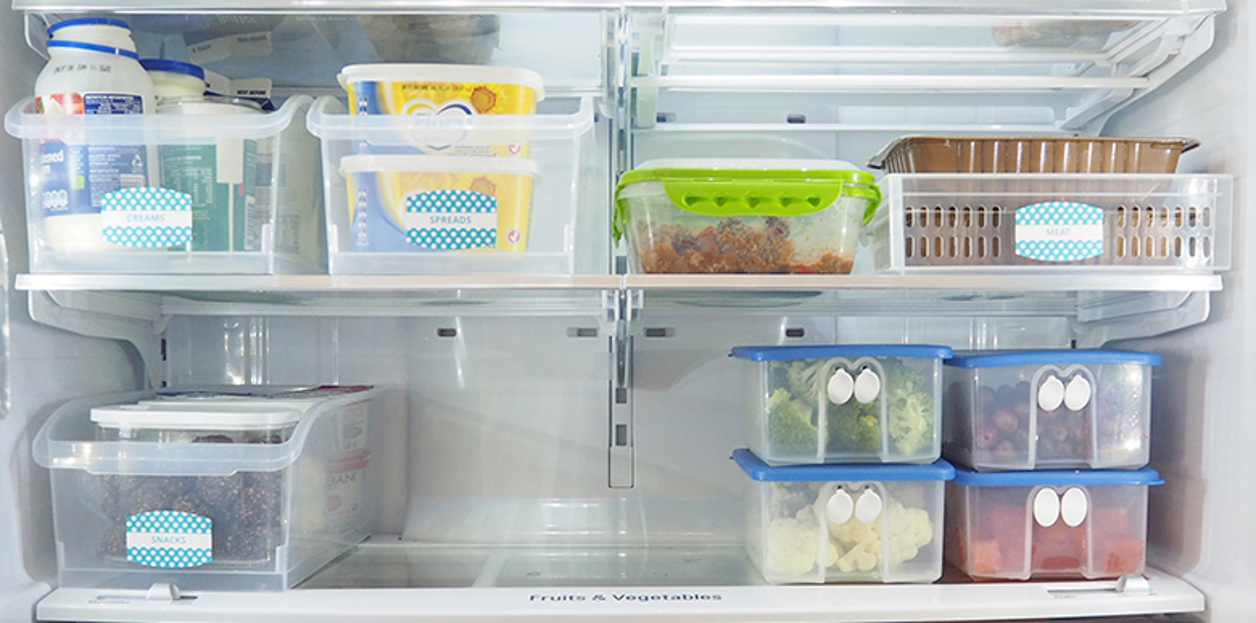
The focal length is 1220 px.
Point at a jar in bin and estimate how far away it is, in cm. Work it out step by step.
Pixel: (81, 161)
Edge pixels: (78, 250), (99, 18)
Size in pixels = sqrt((99 - 78)**2 + (250 - 18)**2) = 233 px
True size ~ 16.0 cm
Depth = focal length * true size / size in pixels = 1220 * 16.0 / 233 = 83.8 cm
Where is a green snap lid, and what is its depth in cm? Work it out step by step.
Pixel: (754, 185)
Edge pixels: (619, 185), (880, 189)
Size in pixels = sqrt((880 - 619)**2 + (189 - 185)**2) = 261 px
True size ~ 18.2 cm
Depth = focal length * true size / size in pixels = 1220 * 18.2 / 261 = 85.1 cm
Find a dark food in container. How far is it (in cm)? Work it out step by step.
Pixel: (1032, 155)
Edge pixels: (868, 161), (1197, 145)
Size in pixels = sqrt((1197 - 868)**2 + (161 - 145)**2) = 329 px
True size ~ 23.7 cm
Depth = focal length * true size / size in pixels = 1220 * 23.7 / 329 = 87.9 cm
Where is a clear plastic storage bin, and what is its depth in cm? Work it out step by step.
Pixel: (1052, 222)
Edge pixels: (865, 229), (1229, 219)
Size in pixels = sqrt((1229 - 865)**2 + (229 - 219)**2) = 364 px
True size ~ 26.0 cm
Depth = focal length * true size / size in pixels = 1220 * 26.0 / 364 = 87.1 cm
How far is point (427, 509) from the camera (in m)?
1.057
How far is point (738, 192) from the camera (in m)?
0.851
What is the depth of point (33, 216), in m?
0.843
